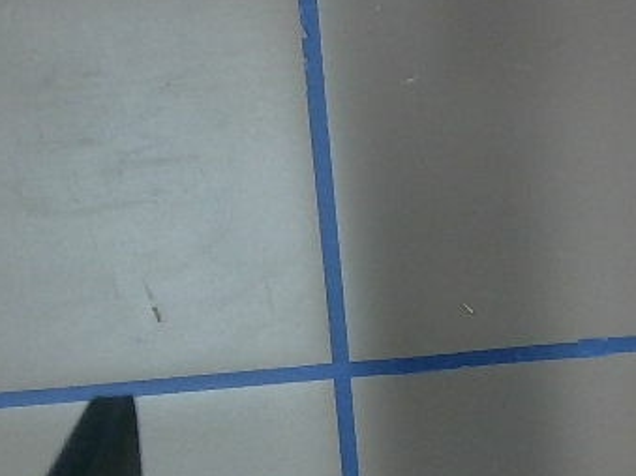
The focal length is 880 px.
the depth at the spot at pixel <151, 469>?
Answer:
53.2 cm.
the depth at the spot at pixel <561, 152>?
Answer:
47.2 cm.
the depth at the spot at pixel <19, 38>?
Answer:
45.9 cm.
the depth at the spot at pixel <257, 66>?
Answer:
46.1 cm.
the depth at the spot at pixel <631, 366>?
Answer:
50.8 cm.
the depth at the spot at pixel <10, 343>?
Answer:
50.9 cm.
